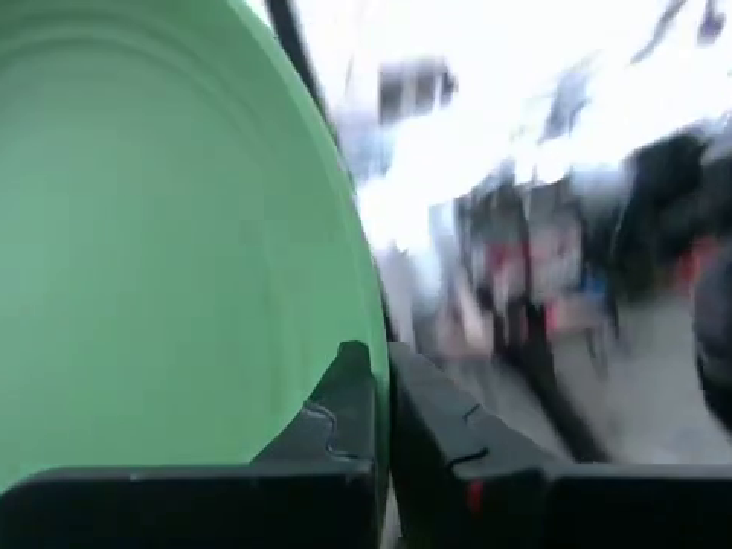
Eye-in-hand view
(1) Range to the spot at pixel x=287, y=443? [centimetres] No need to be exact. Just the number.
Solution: 6
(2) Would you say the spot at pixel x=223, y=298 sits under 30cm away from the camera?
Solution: yes
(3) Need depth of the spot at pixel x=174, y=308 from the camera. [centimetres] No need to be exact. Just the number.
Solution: 14
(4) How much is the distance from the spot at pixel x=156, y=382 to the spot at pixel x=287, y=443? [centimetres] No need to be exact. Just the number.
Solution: 9
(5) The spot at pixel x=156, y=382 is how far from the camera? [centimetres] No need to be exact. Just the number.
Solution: 14
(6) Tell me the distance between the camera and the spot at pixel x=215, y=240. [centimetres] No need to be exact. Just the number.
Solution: 14
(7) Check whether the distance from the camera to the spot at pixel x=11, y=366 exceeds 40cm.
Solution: no
